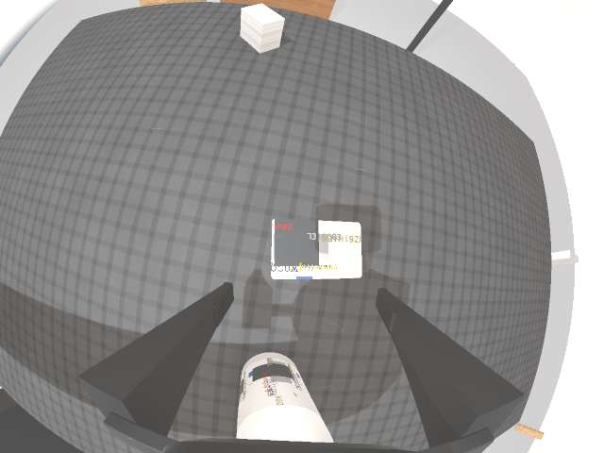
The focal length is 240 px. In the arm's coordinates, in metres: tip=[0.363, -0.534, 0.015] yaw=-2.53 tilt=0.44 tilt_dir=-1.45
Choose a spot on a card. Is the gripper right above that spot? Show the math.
Card: pixel (315, 249)
Spot straight below the gripper: (289, 288)
Gap right in the picture ≈ 0.022 m
Gap up in the picture ≈ 0.036 m
Picture right, in the arm's axes = (cos(yaw), sin(yaw)) = (cos(-2.53), sin(-2.53)) = (-0.819, -0.574)
Picture up, in the arm's axes = (-sin(yaw), cos(yaw)) = (0.574, -0.819)
Move = gap right × picture right + gap up × picture up = 0.022 × (-0.819, -0.574) + 0.036 × (0.574, -0.819) = (0.003, -0.042) m
Target = tip + move = (0.363, -0.534) + (0.003, -0.042) = (0.366, -0.576) m
Distance to move = √(0.003² + (-0.042)²) = 0.042 m
Lined up (within 0.02 m)? 0.042 ≥ 0.02, so no
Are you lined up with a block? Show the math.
Block: pixel (261, 27)
Spot straight below the gripper: (289, 288)
Gap right in the picture ≈ -0.056 m
Gap up in the picture ≈ 0.281 m
Picture right, in the arm's axes = (cos(yaw), sin(yaw)) = (cos(-2.53), sin(-2.53)) = (-0.819, -0.574)
Picture up, in the arm's axes = (-sin(yaw), cos(yaw)) = (0.574, -0.819)
Move = gap right × picture right + gap up × picture up = -0.056 × (-0.819, -0.574) + 0.281 × (0.574, -0.819) = (0.207, -0.198) m
Target = tip + move = (0.363, -0.534) + (0.207, -0.198) = (0.570, -0.732) m
Distance to move = √(0.207² + (-0.198)²) = 0.286 m
Lined up (within 0.02 m)? 0.286 ≥ 0.02, so no
